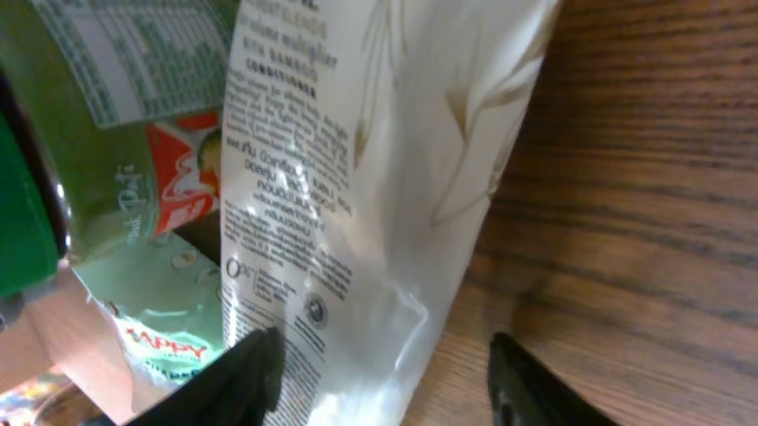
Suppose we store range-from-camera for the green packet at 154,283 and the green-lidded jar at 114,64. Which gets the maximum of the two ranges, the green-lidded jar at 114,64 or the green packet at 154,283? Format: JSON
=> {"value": "the green packet"}
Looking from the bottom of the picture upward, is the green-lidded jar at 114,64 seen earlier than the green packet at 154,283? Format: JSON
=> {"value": "no"}
